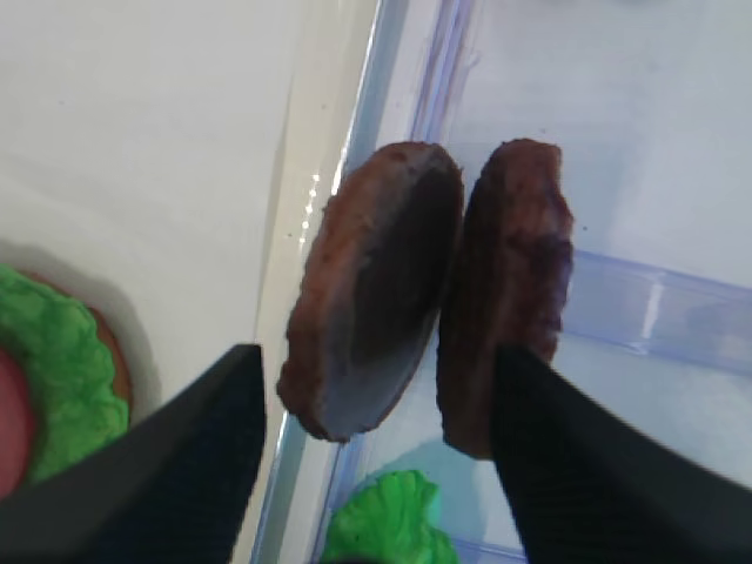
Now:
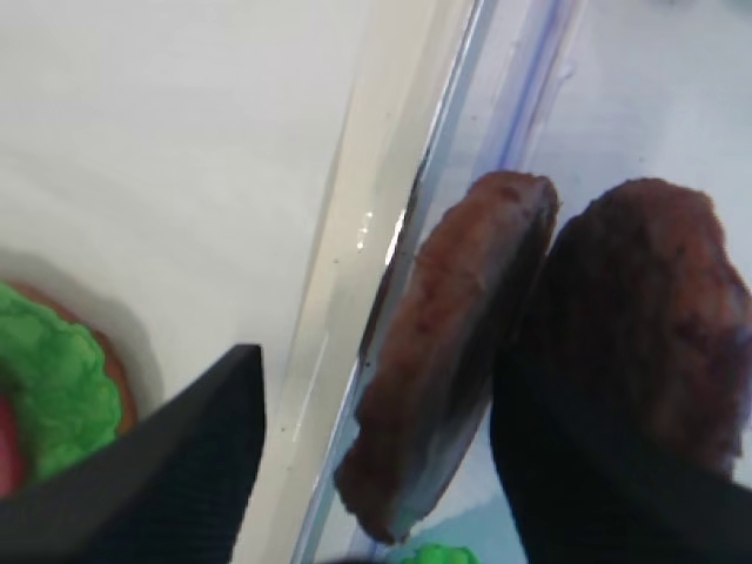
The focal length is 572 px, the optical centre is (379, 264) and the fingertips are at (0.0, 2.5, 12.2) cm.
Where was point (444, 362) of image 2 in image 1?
[344, 282]
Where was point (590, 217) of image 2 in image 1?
[484, 177]
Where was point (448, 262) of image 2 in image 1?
[344, 208]
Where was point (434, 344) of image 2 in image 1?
[334, 269]
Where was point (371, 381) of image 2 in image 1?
[294, 306]
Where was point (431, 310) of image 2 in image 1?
[331, 244]
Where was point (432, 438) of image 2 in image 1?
[346, 345]
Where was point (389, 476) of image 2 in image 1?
[312, 375]
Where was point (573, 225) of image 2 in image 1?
[477, 186]
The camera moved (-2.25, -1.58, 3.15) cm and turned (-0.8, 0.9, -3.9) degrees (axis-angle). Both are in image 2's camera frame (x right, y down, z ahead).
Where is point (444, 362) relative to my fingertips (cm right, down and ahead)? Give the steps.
Match in image 1: (344, 282)
Lens distortion: small
Without the rotation = (344, 282) rotated by (0.8, -0.9, 3.9) degrees = (334, 271)
Shift in x = 334 - 444 = -110 px
Pixels from centre = 334 - 379 = -45 px
Depth = (focal length * move right - pixels from centre * move ahead) / shift = (572 * (-2.25) - (-45) * 3.15) / (-110) = (-1287 - (-141.75)) / (-110) = -1145.25 / (-110) = 10.4 cm
Right of the camera = (x - centre x) * depth / focal length = (444 - 379) * 10.4 / 572 = 1.2 cm
Down from the camera = (y - centre y) * depth / focal length = (362 - 264) * 10.4 / 572 = 1.8 cm
Offset = (right, down, depth) - fingertips = (1.2, 1.8, 10.4) - (0.0, 2.5, 12.2) = (1.2, -0.7, -1.8) cm
Between the fingers? maybe
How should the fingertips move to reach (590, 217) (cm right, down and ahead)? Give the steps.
Match in image 1: (484, 177)
Lens distortion: small
Without the rotation = (484, 177) rotated by (0.8, -0.9, 3.9) degrees = (481, 176)
Shift in x = 481 - 590 = -109 px
Pixels from centre = 481 - 379 = 102 px
Depth = (focal length * move right - pixels from centre * move ahead) / shift = (572 * (-2.25) - 102 * 3.15) / (-109) = (-1287 - 321.3) / (-109) = -1608.3 / (-109) = 14.8 cm
Right of the camera = (x - centre x) * depth / focal length = (590 - 379) * 14.8 / 572 = 5.5 cm
Down from the camera = (y - centre y) * depth / focal length = (217 - 264) * 14.8 / 572 = -1.2 cm
Offset = (right, down, depth) - fingertips = (5.5, -1.2, 14.8) - (0.0, 2.5, 12.2) = (5.5, -3.7, 2.6) cm
Between the fingers? no
